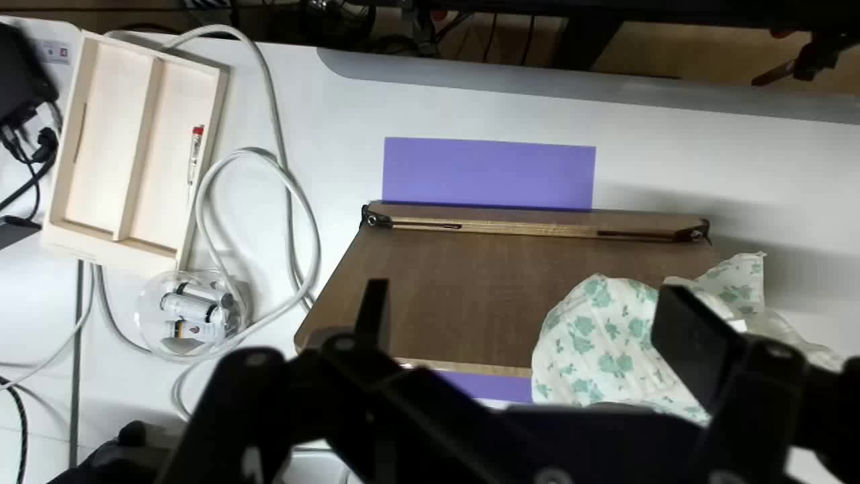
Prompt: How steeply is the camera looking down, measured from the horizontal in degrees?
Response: 81

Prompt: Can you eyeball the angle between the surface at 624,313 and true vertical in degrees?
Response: 80

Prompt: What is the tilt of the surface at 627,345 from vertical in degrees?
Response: 65

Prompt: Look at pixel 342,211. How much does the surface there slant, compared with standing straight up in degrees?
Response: 90

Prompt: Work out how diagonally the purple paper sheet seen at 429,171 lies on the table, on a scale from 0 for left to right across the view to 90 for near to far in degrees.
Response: 2

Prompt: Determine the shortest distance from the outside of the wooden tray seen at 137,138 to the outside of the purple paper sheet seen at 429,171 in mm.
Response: 216

